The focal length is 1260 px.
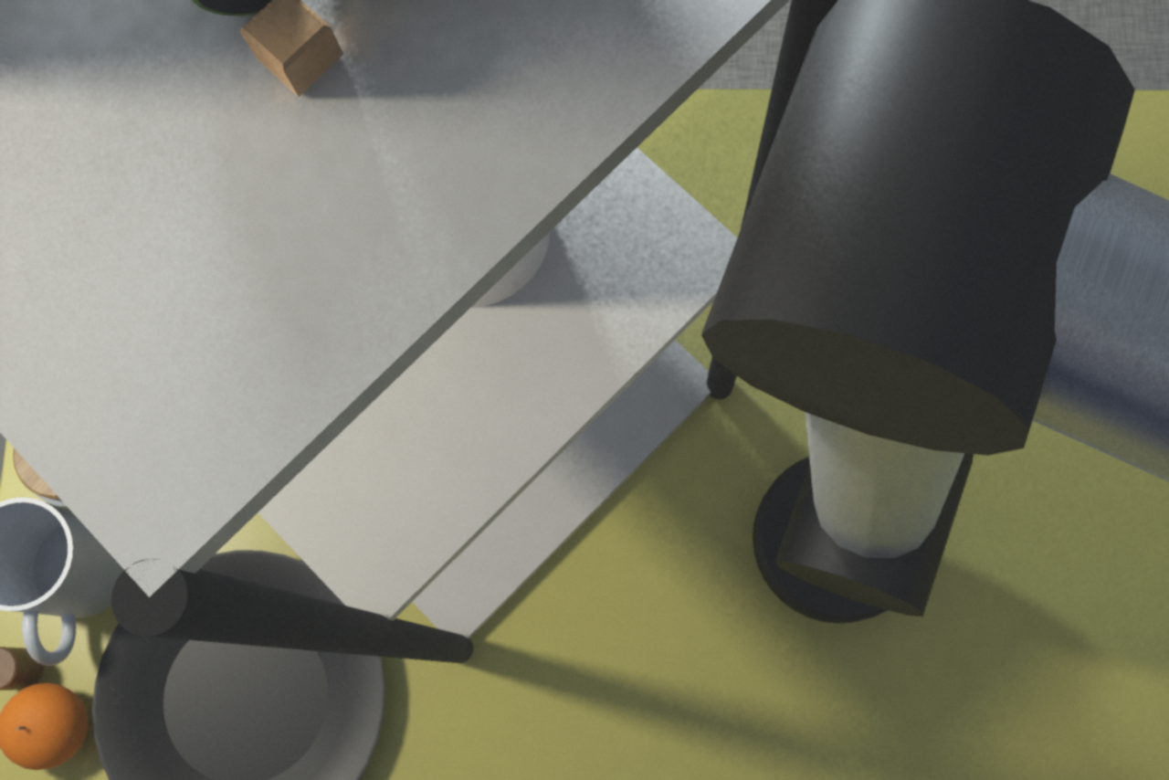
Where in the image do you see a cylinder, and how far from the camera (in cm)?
[18,669], 91.7 cm

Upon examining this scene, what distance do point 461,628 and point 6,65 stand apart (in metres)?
0.62

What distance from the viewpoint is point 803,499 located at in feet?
2.57

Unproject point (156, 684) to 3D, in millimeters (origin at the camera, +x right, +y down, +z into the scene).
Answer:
(-320, 220, 945)

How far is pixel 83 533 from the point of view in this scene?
0.90 metres

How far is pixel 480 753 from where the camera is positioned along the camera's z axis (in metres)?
0.93

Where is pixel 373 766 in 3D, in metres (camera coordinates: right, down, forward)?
(-0.155, 0.278, 0.931)

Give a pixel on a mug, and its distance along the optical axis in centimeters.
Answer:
(42, 566), 97.1 centimeters

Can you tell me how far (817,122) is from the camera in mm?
347

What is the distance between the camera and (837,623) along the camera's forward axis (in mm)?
932

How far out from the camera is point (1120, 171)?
1.01 m

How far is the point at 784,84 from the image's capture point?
0.47 metres

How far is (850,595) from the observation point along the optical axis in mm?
812

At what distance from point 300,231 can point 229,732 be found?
666mm

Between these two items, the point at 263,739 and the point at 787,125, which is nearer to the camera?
the point at 787,125

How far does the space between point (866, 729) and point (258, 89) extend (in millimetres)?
707

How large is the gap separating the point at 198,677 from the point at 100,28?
0.66m

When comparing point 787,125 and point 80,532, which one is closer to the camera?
point 787,125
